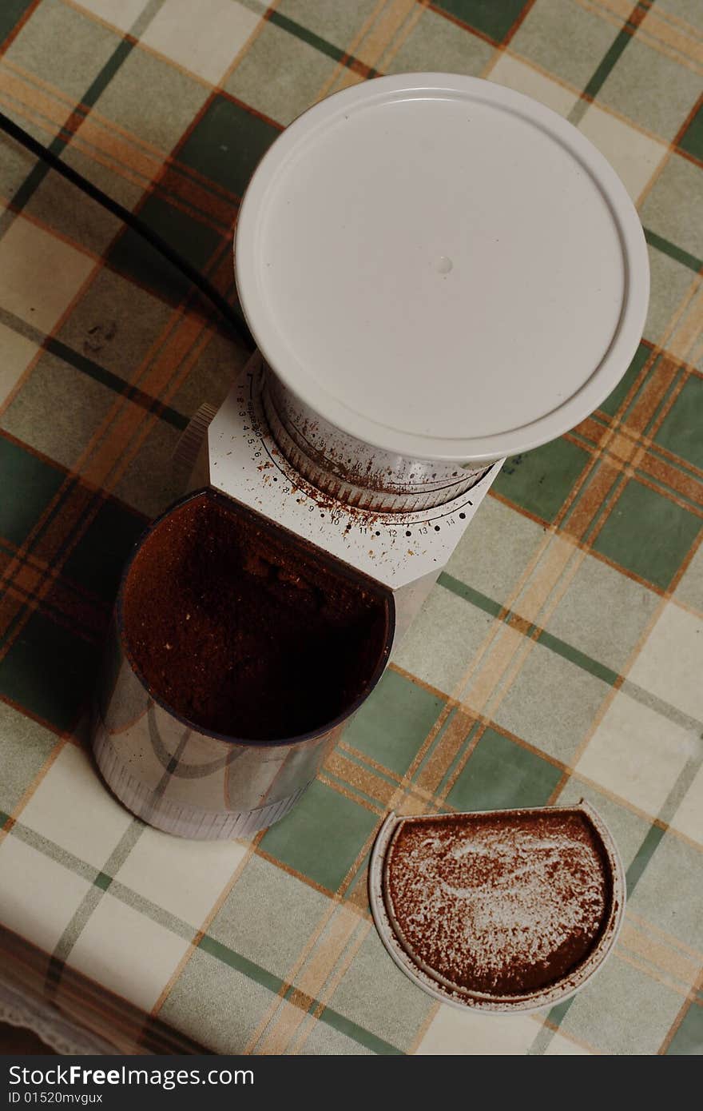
**Question:** Depth to the electric coffee grinder, please.
A: 45.2 centimetres B: 32.2 centimetres
**Answer:** A

